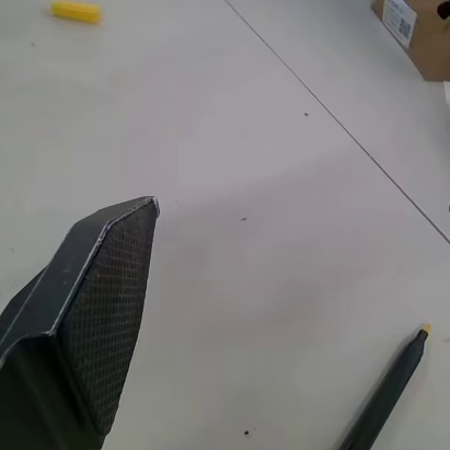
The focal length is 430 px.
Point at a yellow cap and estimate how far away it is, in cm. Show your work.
Location: (70, 10)
Edge pixels: (52, 7), (100, 14)
Span in the image = √((100 − 52)² + (14 − 7)²) = 49 px
Actual span ≈ 3.2 cm
Depth = focal length × actual span / span in the image = 430 × 3.2 / 49 = 28.1 cm
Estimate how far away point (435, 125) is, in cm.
34.4
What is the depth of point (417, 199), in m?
0.286
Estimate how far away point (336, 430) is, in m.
0.182
